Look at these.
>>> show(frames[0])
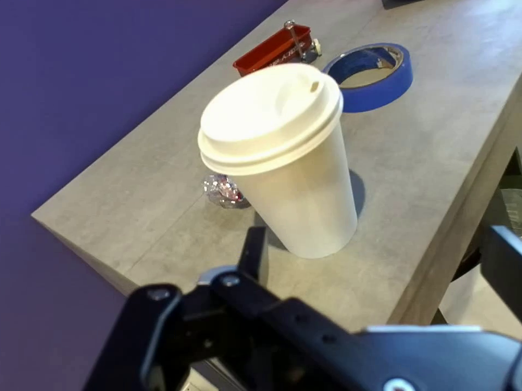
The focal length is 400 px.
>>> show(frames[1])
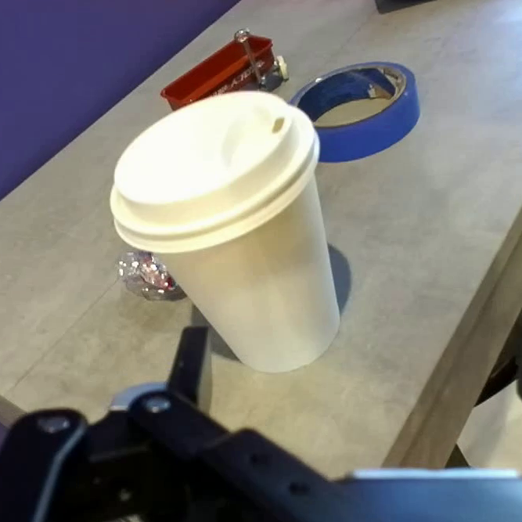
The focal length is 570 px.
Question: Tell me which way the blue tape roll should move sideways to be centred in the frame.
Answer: Left.

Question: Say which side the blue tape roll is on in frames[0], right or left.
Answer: Right.

